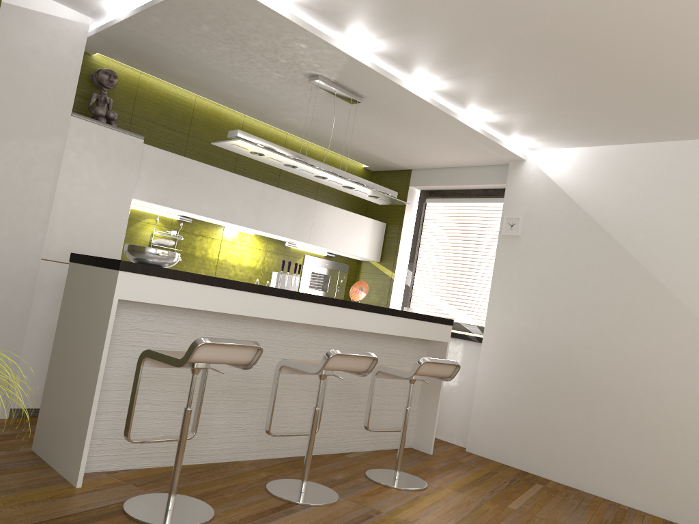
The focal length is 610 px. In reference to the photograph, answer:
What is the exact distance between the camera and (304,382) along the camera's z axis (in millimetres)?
4245

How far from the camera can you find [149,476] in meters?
3.31

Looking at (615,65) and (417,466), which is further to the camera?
(417,466)

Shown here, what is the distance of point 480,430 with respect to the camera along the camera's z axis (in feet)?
17.5

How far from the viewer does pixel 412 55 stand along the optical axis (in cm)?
390

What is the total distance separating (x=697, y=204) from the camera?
4430 millimetres

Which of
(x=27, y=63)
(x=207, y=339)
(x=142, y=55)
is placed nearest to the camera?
(x=207, y=339)

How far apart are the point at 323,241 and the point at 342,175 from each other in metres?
1.61

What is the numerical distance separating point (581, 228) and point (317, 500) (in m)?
3.11

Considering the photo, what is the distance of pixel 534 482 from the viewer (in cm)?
465

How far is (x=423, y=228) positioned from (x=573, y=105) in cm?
253

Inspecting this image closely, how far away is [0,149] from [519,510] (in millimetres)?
4010

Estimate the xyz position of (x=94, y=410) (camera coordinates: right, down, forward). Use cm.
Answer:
(-126, 74, 300)

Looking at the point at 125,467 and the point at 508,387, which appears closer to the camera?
the point at 125,467

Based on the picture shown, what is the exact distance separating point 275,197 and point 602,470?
3.52 m

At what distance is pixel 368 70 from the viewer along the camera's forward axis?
4.04 m

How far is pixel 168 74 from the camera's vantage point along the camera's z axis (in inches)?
189

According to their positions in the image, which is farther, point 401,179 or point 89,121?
point 401,179

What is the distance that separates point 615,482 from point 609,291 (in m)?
1.43

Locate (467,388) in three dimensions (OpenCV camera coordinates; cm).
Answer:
(110, 118, 563)

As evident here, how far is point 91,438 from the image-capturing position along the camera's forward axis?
3.21 meters

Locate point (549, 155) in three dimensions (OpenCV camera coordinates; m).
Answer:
(1.76, -0.93, 5.32)

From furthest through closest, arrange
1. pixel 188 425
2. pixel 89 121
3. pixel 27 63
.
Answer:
pixel 89 121
pixel 27 63
pixel 188 425
